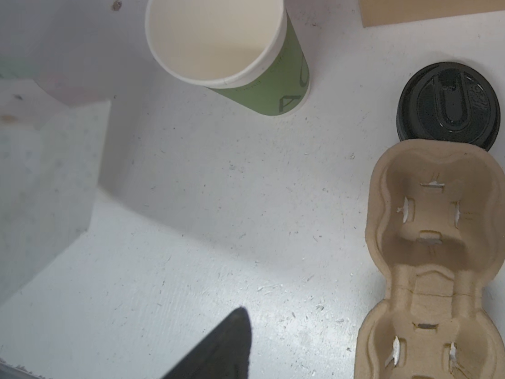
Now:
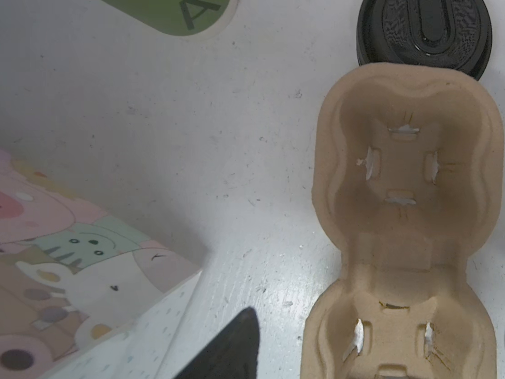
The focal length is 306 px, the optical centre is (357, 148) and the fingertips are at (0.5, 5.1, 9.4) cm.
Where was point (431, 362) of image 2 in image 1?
[454, 376]
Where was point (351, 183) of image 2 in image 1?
[393, 226]
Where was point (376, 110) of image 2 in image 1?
[412, 171]
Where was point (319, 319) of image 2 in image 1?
[369, 329]
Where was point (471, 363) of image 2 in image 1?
[486, 373]
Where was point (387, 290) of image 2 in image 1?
[419, 311]
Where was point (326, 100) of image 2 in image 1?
[376, 166]
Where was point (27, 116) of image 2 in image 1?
[161, 170]
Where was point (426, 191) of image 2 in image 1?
[450, 233]
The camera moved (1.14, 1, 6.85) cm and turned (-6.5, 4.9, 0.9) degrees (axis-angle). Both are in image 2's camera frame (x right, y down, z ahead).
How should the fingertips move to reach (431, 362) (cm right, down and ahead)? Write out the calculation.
Match in image 1: (454, 376)
Lens distortion: small, but non-square pixels can throw off triangulation
Depth by eye ≈ 19.0 cm
Right of the camera ≈ 4.6 cm
Down from the camera ≈ 12.4 cm
Offset = (right, down, depth) - fingertips = (4.6, 12.4, 19.0) - (0.5, 5.1, 9.4) = (4.1, 7.3, 9.6) cm
Between the fingers? no
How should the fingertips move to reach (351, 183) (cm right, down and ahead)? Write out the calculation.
Match in image 1: (393, 226)
Lens distortion: small
Corrected for the turn = (393, 226) rotated by (6.5, -4.9, -0.9) degrees = (367, 189)
Shift in x = 367 - 351 = 16 px
Pixels from centre = 367 - 357 = 10 px
Depth = (focal length · move right - pixels from centre · move ahead) / shift = (306 · 1.14 - 10 · 6.85) / 16 = (348.84 - 68.5) / 16 = 280.34 / 16 = 17.5 cm
Right of the camera = (x - centre x) · depth / focal length = (351 - 357) · 17.5 / 306 = -0.3 cm
Down from the camera = (y - centre y) · depth / focal length = (183 - 148) · 17.5 / 306 = 2.0 cm
Offset = (right, down, depth) - fingertips = (-0.3, 2.0, 17.5) - (0.5, 5.1, 9.4) = (-0.8, -3.1, 8.1) cm
Between the fingers? no
